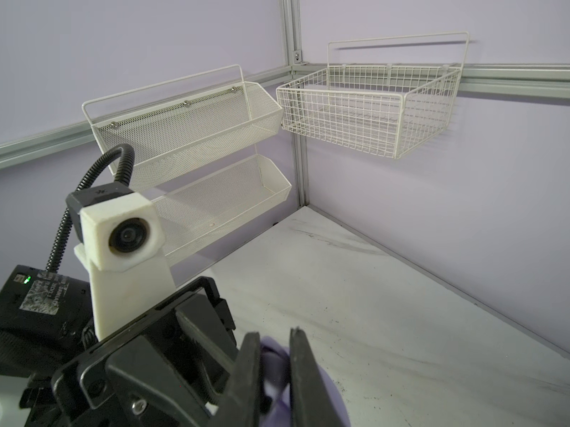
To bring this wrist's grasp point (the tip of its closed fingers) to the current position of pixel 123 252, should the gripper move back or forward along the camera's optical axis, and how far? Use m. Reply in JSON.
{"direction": "forward", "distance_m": 0.029}

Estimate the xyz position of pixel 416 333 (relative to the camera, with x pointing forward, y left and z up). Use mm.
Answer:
(479, -249, -214)

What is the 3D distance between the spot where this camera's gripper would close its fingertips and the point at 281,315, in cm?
46.9

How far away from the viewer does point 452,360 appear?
43.9cm

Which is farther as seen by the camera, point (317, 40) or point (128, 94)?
point (317, 40)

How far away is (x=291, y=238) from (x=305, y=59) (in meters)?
0.454

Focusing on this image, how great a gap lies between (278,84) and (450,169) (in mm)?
433

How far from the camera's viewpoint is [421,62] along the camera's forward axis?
1.374ft

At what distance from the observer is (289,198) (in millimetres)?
828

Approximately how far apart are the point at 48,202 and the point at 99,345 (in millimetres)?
443

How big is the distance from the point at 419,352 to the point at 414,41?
1.675 feet

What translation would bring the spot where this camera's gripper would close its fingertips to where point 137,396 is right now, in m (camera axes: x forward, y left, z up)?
(0.023, 0.068, -0.039)

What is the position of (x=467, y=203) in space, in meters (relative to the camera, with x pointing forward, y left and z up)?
(0.464, -0.337, 0.019)

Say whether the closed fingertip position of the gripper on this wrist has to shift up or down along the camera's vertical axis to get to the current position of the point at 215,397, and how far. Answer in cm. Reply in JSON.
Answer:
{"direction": "down", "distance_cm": 6.1}

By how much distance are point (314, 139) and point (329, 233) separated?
0.266 meters

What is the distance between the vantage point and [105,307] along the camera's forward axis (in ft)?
0.449

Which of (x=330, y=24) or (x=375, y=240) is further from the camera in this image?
(x=375, y=240)

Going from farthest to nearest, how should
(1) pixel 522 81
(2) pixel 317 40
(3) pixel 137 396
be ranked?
(2) pixel 317 40 → (1) pixel 522 81 → (3) pixel 137 396

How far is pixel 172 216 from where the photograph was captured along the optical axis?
0.555 metres

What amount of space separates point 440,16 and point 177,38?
1.508ft

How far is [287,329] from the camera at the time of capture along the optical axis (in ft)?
1.671

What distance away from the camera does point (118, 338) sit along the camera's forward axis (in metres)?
0.136

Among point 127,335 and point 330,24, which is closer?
point 127,335

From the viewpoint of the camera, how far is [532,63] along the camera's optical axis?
0.325 meters

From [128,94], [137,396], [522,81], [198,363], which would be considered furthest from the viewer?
[128,94]

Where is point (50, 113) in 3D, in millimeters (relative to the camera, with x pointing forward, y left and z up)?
(381, 399, 160)

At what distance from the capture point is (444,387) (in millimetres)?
410
